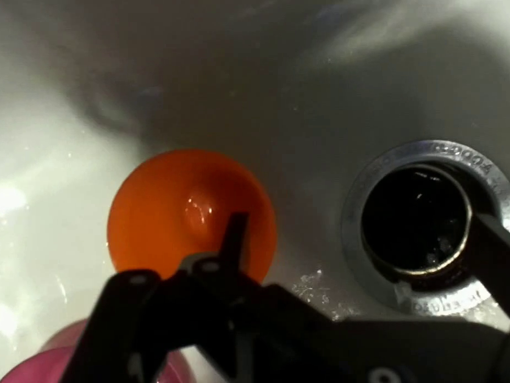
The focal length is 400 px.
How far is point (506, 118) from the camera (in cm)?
25.3
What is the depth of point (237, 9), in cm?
25.7
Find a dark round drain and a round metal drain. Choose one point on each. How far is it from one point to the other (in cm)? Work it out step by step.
Dark round drain: at (415, 218), depth ≈ 26.5 cm
Round metal drain: at (454, 299), depth ≈ 25.9 cm
Gap across the image ≈ 5.6 cm
Depth gap = 26.5 − 25.9 = 0.6 cm
Distance = √(gap across the image² + depth gap²) = √(5.6² + 0.6²) = 5.6 cm
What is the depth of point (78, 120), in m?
0.265
